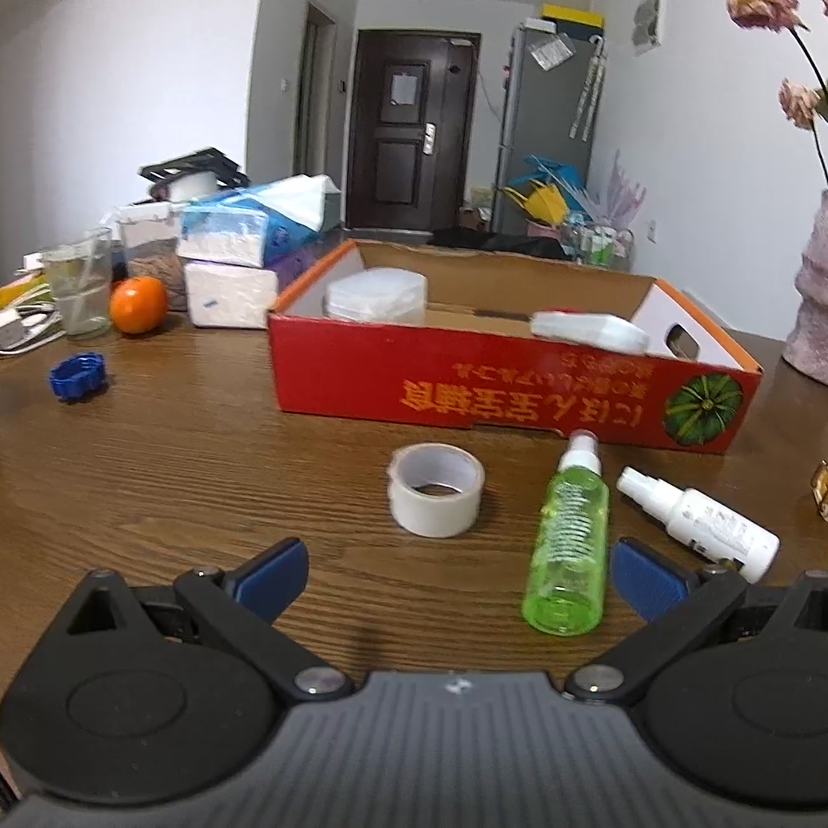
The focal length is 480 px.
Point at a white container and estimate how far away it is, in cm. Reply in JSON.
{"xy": [380, 294], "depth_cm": 28.4}
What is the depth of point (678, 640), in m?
0.068
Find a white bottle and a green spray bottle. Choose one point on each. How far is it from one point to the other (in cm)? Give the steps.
White bottle: pixel (699, 521), depth ≈ 22.2 cm
Green spray bottle: pixel (564, 599), depth ≈ 17.4 cm
Difference in the image plane ≈ 8.5 cm
Depth difference = 22.2 - 17.4 = 4.8 cm
Straight-line distance = √(difference in the image plane² + depth difference²) = √(8.5² + 4.8²) = 9.8 cm
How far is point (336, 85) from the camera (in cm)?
332.7
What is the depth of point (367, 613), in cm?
18.9
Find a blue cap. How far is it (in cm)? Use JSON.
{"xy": [79, 375], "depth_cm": 28.6}
